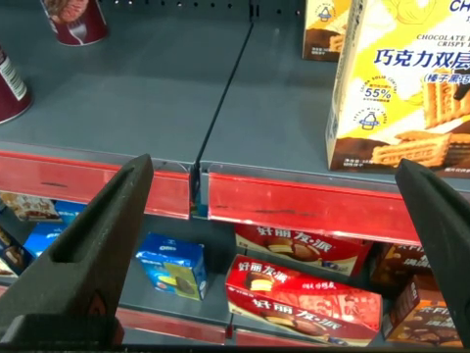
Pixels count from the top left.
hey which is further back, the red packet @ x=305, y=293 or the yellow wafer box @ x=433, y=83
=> The red packet.
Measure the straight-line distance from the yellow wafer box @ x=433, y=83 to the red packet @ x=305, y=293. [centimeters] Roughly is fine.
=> 40 centimeters.
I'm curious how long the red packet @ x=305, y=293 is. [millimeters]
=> 243 millimeters.
